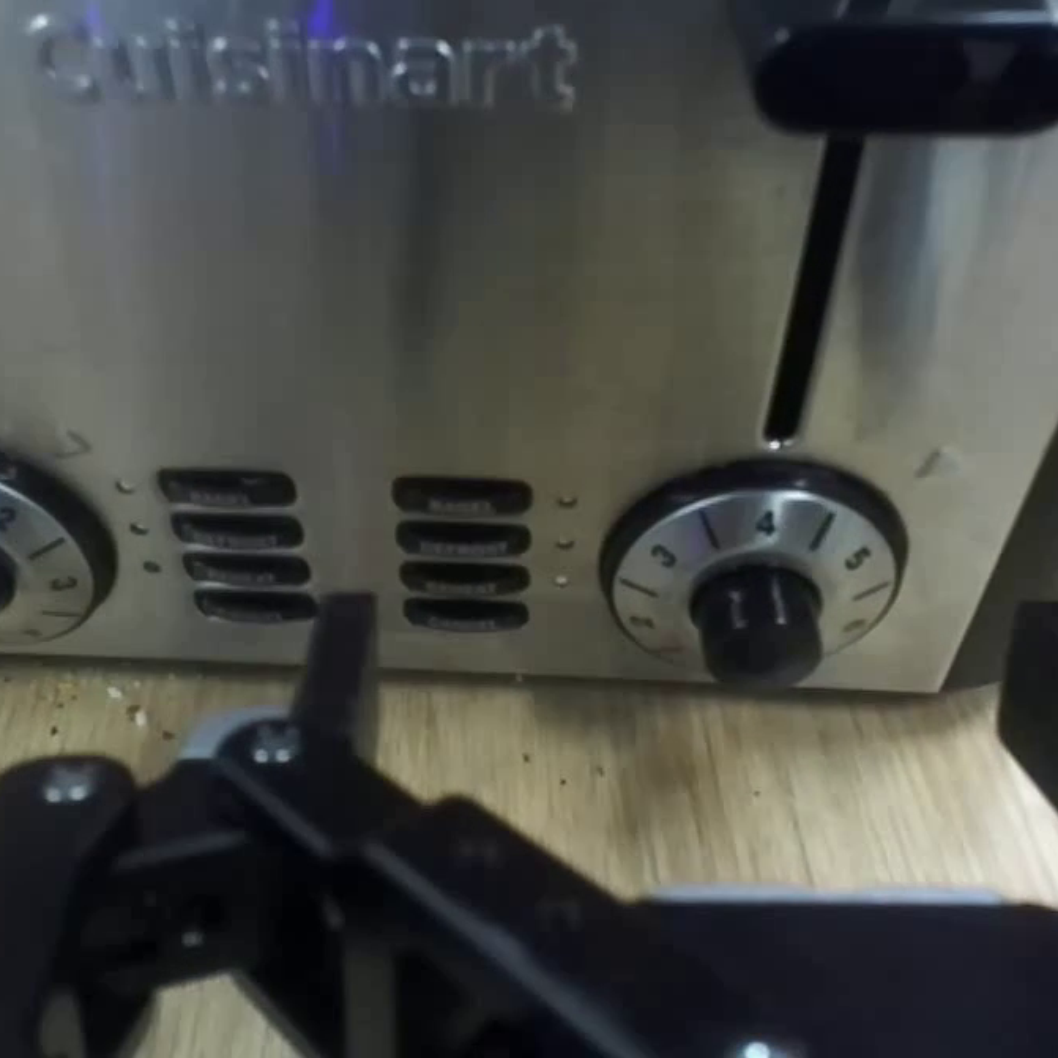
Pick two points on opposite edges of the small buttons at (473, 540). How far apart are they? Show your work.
Physical span ≈ 2.3 cm
Opposite edges: (397, 538), (528, 542)
Apparent span = √((528 − 397)² + (542 − 538)²) = 131 px
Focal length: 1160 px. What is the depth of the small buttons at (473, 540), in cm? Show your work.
Distance from the camera = focal length × physical span / apparent span = 1160 × 2.3 / 131 = 20.4 cm
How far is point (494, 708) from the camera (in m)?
0.238
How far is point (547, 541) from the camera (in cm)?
19.9
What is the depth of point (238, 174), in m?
0.153
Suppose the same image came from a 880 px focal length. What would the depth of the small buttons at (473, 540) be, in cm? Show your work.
Distance from the camera = focal length × physical span / apparent span = 880 × 2.3 / 131 = 15.5 cm
